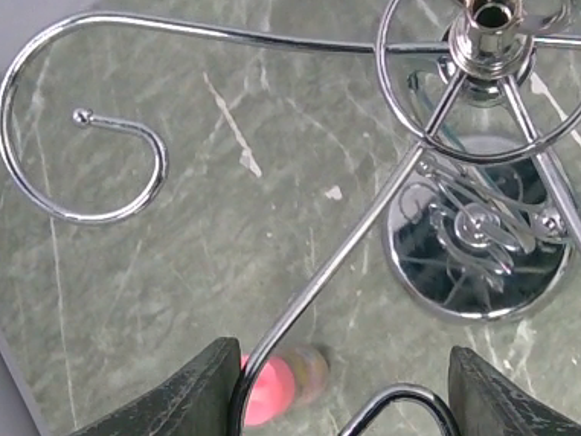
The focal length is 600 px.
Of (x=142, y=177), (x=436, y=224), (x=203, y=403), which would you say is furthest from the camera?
(x=142, y=177)

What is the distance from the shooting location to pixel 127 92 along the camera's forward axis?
1.815 feet

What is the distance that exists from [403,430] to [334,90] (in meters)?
0.277

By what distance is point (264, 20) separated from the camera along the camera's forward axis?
524 millimetres

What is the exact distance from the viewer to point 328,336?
0.469 metres

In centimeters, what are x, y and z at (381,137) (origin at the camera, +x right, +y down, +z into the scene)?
(7.4, -6.3, 48.1)

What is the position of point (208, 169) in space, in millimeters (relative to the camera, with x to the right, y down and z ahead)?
(-68, -39, 520)

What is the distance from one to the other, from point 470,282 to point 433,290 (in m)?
0.028

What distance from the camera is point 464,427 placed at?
121mm

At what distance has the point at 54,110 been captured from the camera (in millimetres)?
572

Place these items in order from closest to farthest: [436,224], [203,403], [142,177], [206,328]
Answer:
1. [203,403]
2. [436,224]
3. [206,328]
4. [142,177]

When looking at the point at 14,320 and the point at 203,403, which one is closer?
the point at 203,403

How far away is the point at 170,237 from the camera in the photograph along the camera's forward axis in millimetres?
521

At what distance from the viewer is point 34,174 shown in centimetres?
57.0

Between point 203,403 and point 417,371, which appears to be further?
point 417,371

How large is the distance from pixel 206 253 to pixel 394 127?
186 mm

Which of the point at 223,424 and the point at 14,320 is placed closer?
the point at 223,424

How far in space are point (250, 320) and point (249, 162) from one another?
132mm

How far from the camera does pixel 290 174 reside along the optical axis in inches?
19.62

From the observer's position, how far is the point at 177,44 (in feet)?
1.791

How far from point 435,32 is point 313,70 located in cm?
10.3

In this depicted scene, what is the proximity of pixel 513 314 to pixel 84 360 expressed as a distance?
14.27 inches

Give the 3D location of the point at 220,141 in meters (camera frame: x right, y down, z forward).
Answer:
(-0.058, -0.064, 0.521)
